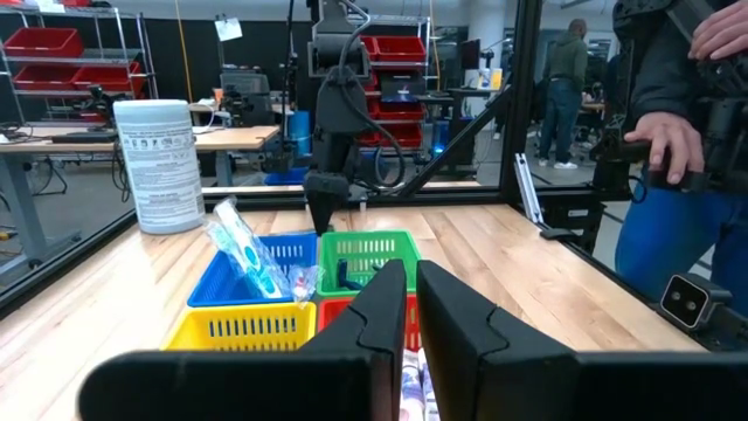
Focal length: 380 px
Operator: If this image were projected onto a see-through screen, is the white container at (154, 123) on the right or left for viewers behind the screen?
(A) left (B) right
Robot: (B) right
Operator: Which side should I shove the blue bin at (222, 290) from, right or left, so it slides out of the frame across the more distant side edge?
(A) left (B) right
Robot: (A) left
